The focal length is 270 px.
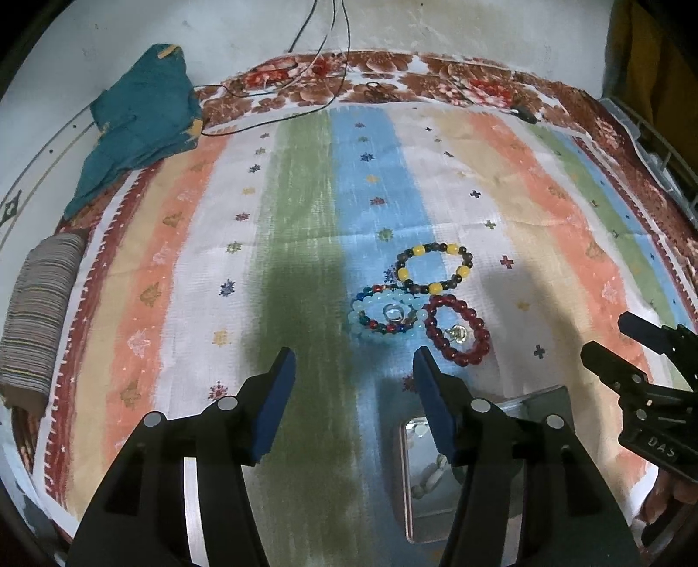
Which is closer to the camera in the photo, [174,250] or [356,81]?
[174,250]

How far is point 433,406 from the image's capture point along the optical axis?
89mm

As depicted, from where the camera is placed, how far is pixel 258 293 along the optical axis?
0.277 metres

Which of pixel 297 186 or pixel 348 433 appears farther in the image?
pixel 297 186

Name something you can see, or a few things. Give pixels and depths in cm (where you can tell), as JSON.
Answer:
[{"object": "silver tin", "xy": [425, 502], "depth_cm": 16.6}, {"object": "rack", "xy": [655, 148]}, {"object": "rolled striped cloth", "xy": [40, 314]}, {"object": "teal garment", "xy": [139, 117]}]

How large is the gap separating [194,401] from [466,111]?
0.764 metres

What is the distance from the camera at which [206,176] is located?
0.404m

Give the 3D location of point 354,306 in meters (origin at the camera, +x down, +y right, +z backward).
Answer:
(0.019, 0.001, -0.267)

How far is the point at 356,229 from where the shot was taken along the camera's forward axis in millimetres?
324

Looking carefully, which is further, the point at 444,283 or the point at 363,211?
the point at 363,211

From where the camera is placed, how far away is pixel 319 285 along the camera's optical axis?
0.931ft

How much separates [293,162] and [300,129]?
125 mm

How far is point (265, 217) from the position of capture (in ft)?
1.112

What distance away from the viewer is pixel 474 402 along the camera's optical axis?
0.250 ft

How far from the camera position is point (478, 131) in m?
0.462

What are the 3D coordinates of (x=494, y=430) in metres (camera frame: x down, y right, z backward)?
(0.042, 0.042, -0.063)

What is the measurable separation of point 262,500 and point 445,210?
15.20 inches

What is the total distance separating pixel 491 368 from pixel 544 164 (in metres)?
0.462
